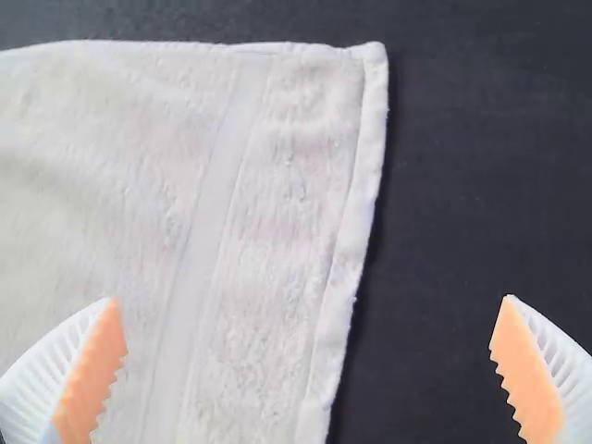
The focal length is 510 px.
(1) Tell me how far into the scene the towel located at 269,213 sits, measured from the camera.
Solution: 24.5 centimeters
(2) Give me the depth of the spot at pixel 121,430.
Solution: 21.5 centimeters
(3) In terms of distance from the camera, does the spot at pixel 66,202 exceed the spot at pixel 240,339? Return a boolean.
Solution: true
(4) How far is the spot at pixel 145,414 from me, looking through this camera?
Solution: 21.7 centimeters
